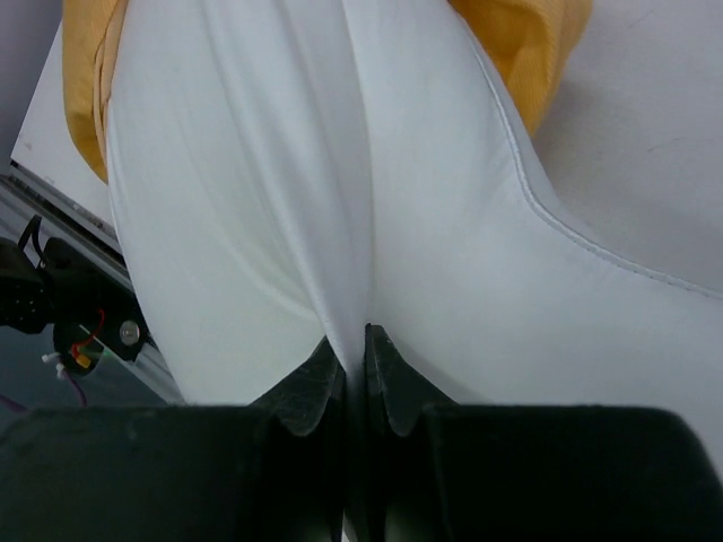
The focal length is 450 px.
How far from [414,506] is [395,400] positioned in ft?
0.125

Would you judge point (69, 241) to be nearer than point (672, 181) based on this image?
No

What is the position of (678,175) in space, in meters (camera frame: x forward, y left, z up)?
(0.317, -0.230, 0.068)

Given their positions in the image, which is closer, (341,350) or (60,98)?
(341,350)

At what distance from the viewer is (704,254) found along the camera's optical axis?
12.17 inches

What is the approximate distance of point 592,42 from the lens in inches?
13.45

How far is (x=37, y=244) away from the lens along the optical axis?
57.7 centimetres

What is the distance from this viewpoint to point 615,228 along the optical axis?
0.331m

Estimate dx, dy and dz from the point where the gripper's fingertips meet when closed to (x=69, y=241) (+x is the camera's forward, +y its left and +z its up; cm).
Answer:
(40.8, 36.4, 5.5)

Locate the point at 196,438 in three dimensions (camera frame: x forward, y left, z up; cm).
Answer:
(3.2, 1.2, -1.2)

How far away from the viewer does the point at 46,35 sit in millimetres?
616

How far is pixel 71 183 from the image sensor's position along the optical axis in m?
0.570

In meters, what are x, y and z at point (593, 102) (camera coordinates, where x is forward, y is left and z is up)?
(0.339, -0.181, 0.129)

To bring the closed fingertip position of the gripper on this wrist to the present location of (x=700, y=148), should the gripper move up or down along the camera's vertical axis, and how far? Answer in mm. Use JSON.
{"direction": "up", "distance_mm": 105}

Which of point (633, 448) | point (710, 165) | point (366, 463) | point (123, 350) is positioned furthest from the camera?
point (123, 350)

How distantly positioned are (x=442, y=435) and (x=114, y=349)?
0.569m

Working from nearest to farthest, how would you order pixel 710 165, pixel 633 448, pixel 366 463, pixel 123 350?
pixel 633 448 → pixel 366 463 → pixel 710 165 → pixel 123 350

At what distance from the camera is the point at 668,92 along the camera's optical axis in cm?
32.1

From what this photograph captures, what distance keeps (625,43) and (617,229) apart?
14.2 cm

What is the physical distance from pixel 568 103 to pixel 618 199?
0.085 m

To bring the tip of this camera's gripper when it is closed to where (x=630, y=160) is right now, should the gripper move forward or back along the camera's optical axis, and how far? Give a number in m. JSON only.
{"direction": "forward", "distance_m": 0.179}

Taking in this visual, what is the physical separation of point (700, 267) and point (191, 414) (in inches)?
14.76

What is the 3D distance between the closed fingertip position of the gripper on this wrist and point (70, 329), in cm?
52.7

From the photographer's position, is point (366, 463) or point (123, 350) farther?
point (123, 350)

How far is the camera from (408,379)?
0.303 feet

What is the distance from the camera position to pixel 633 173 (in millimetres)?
328

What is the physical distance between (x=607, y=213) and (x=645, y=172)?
3.9cm
